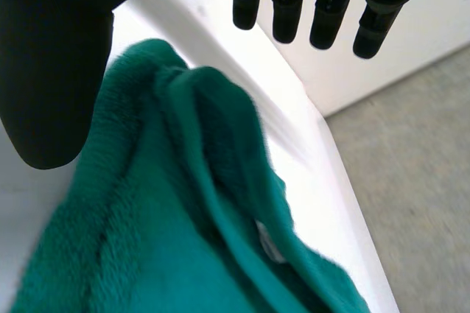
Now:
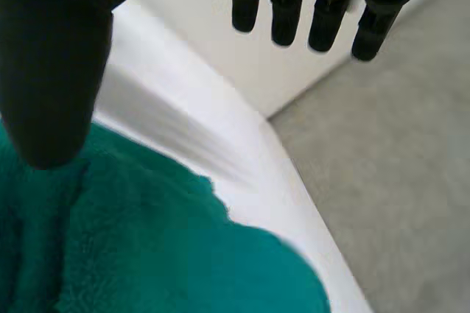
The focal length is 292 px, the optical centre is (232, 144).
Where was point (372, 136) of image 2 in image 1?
[442, 154]
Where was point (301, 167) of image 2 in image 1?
[353, 173]
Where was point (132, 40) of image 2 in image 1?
[212, 10]
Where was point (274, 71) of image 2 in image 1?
[342, 67]
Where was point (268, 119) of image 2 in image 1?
[325, 118]
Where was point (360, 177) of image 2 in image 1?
[420, 195]
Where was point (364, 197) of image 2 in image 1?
[421, 217]
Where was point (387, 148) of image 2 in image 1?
[459, 170]
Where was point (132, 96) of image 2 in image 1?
[210, 65]
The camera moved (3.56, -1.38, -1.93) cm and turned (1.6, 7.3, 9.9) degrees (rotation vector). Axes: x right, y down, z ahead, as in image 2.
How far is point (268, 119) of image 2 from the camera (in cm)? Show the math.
In image 1: (325, 118)
Lens distortion: small
Without the rotation = (325, 118) rotated by (-1.6, -7.3, -9.9) degrees = (280, 115)
Shift in x = 280 − 268 = 12 px
Pixels from centre = 280 − 232 = 48 px
Depth = (focal length × move right − pixels from centre × move ahead) / shift = (292 × 3.56 − 48 × (-1.93)) / 12 = (1039.52 − (-92.64)) / 12 = 1132.16 / 12 = 94.3 cm
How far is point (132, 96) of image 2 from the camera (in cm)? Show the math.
In image 1: (210, 65)
Lens distortion: small
Without the rotation = (210, 65) rotated by (-1.6, -7.3, -9.9) degrees = (160, 80)
Shift in x = 160 − 132 = 28 px
Pixels from centre = 160 − 232 = -72 px
Depth = (focal length × move right − pixels from centre × move ahead) / shift = (292 × 3.56 − (-72) × (-1.93)) / 28 = (1039.52 − 138.96) / 28 = 900.56 / 28 = 32.2 cm
